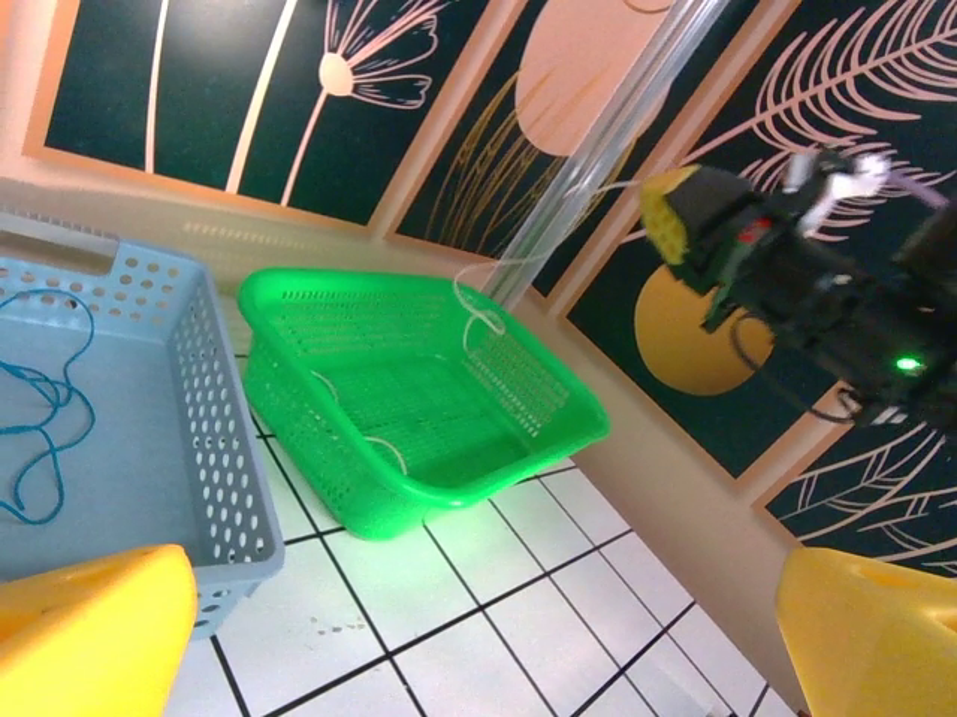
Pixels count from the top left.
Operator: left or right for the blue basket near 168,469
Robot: Left
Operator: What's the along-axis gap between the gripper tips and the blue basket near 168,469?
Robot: ~0.256 m
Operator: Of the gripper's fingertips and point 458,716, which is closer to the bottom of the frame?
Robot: Point 458,716
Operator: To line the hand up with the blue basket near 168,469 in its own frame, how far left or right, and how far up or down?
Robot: 0.213 m left, 0.172 m down
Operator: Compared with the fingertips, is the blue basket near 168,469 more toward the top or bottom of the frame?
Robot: Top
